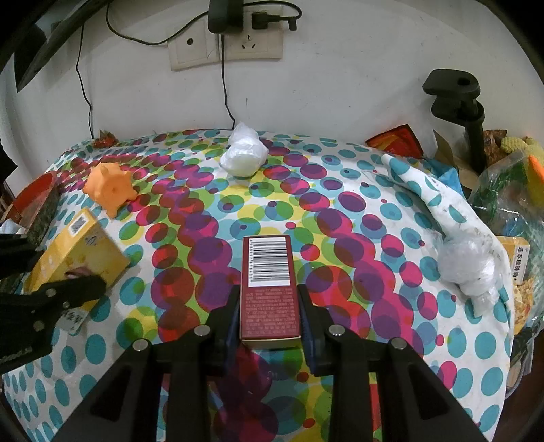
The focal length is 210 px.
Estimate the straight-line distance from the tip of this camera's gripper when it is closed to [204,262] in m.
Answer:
0.052

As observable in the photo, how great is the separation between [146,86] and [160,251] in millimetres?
309

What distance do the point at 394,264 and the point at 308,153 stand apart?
16.9cm

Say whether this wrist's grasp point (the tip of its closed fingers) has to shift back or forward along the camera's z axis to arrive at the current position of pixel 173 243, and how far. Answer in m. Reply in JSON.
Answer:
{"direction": "forward", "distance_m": 0.028}

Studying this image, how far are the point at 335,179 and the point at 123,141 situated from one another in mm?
413

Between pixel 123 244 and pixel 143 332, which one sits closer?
pixel 143 332

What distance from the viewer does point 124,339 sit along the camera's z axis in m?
0.103

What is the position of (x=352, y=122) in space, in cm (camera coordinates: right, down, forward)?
(11.8, -15.9, 24.9)

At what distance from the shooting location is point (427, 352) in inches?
3.62

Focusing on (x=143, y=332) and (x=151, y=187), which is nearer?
(x=143, y=332)

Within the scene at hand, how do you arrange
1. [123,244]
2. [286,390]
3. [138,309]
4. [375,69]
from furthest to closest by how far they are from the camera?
[375,69] → [123,244] → [138,309] → [286,390]

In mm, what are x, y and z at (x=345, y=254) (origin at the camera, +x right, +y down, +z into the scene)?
(57, 15, 146)

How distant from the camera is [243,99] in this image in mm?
256

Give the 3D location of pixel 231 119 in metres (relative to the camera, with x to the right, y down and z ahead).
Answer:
(-0.057, -0.178, 0.284)

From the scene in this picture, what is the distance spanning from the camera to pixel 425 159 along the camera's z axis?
9.40 inches

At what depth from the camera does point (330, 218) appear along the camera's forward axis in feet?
0.559

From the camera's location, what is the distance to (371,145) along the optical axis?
263 mm

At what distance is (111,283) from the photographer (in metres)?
0.124

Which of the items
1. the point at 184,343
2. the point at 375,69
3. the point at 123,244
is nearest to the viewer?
the point at 184,343

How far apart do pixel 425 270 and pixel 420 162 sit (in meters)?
0.194

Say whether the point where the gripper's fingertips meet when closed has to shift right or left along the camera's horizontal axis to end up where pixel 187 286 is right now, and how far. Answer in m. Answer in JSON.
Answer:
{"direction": "left", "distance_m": 0.057}

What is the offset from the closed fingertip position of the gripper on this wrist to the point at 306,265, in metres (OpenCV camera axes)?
(0.025, -0.015, 0.013)

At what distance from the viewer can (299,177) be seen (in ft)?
0.685

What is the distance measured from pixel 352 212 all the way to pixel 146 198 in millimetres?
209

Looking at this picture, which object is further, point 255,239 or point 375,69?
point 375,69

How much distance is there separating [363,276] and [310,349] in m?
0.080

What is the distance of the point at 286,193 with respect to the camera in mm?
192
